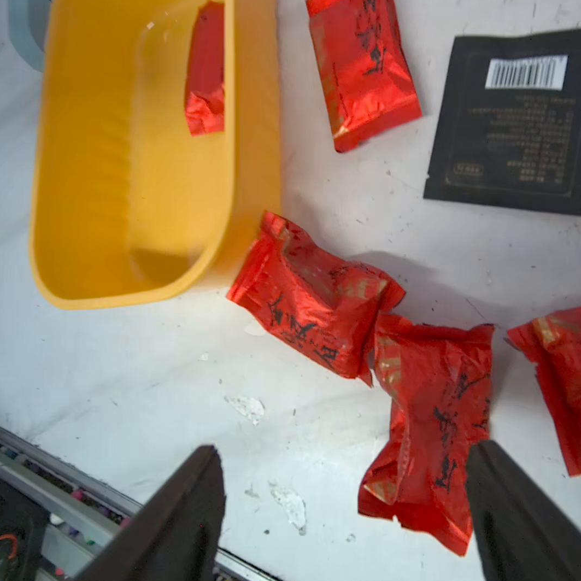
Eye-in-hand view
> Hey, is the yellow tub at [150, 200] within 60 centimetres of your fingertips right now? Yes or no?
Yes.
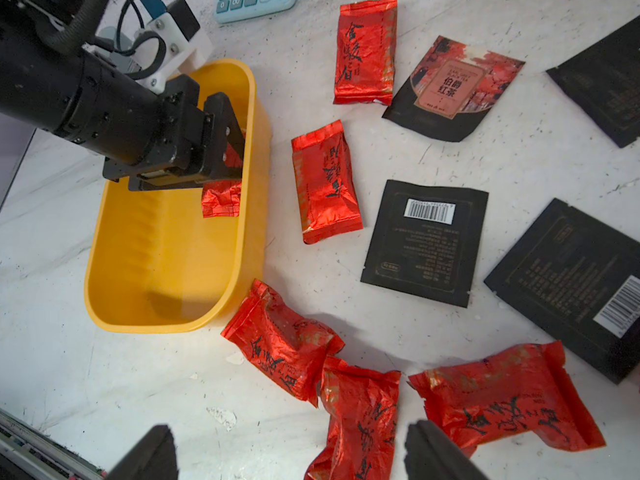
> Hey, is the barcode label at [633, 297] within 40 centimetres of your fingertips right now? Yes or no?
Yes.
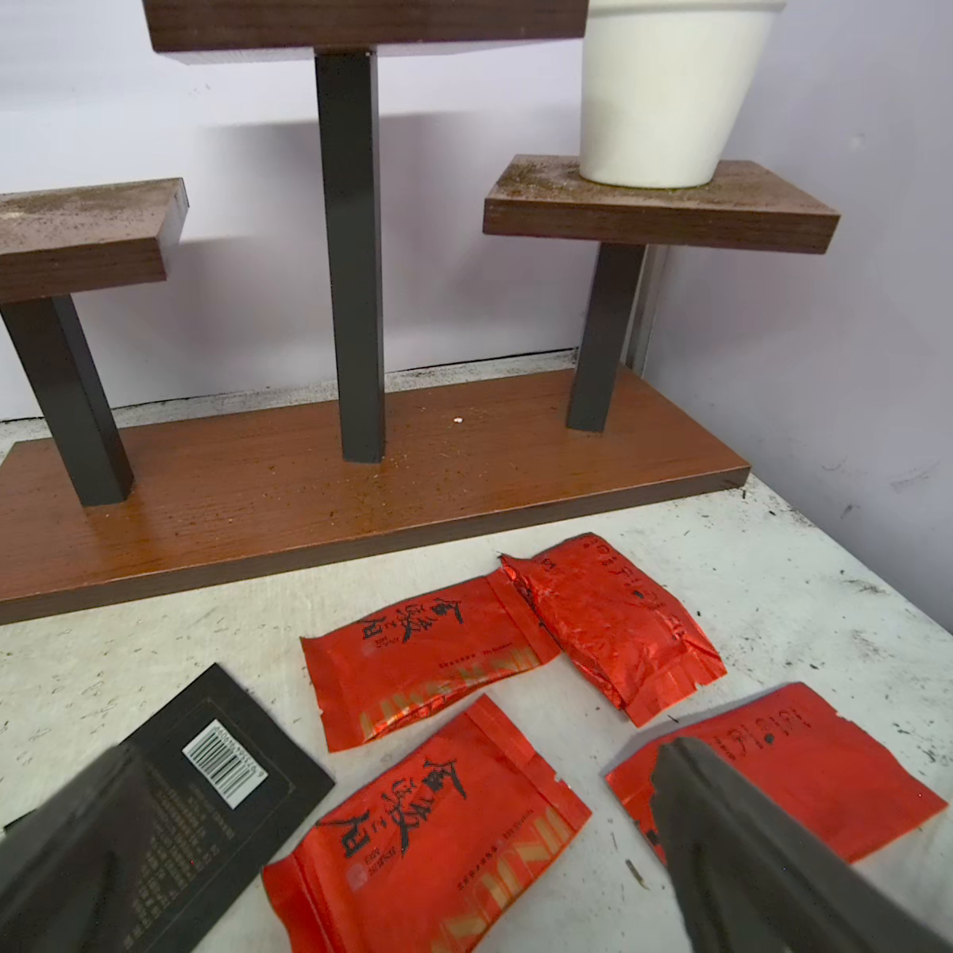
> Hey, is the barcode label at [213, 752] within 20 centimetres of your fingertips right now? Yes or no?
Yes.
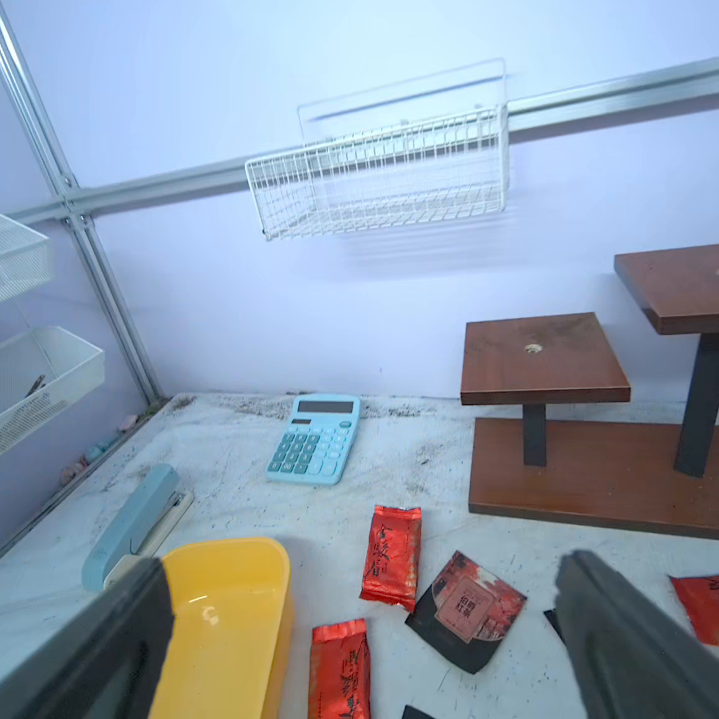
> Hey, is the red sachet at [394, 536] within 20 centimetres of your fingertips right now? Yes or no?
No.
